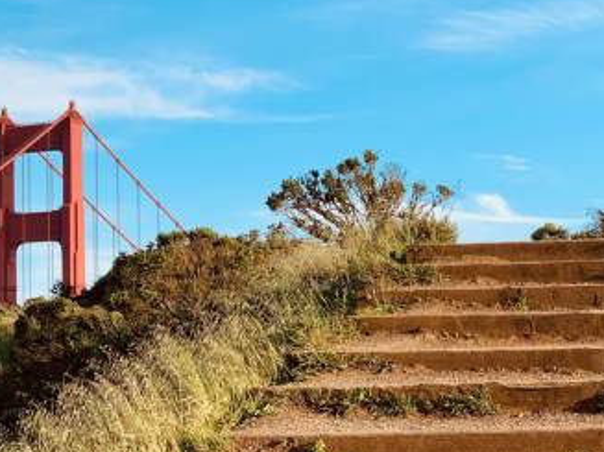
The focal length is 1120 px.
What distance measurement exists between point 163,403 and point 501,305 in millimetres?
3726

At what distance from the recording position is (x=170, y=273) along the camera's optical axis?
12.3m

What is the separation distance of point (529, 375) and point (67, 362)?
4.99m

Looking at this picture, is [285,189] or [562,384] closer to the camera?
[562,384]

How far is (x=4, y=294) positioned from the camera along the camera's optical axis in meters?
25.7

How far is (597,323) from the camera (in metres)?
8.61

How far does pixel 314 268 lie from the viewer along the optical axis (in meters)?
9.74

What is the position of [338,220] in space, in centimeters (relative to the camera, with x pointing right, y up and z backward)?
(55, 8, -1685)

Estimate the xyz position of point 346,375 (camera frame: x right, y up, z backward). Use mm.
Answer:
(299, -1014, -7624)

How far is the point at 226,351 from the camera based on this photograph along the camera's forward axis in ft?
24.0

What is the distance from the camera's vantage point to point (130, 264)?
13.3 meters

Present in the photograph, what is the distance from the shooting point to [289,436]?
6.44m

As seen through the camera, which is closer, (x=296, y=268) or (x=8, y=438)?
(x=8, y=438)

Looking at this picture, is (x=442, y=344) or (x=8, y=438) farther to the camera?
(x=442, y=344)

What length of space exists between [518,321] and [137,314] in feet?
14.0

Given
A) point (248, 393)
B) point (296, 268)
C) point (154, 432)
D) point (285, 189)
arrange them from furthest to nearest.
point (285, 189), point (296, 268), point (248, 393), point (154, 432)

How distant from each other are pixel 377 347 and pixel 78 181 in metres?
19.2

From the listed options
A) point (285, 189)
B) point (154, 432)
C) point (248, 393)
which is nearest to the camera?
point (154, 432)

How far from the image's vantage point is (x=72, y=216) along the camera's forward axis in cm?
2513

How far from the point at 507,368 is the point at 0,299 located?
19.5 meters

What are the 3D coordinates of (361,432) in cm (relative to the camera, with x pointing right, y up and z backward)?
(34, -120, -652)

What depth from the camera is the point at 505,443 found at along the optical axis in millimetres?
6415

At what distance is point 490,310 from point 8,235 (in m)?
19.5
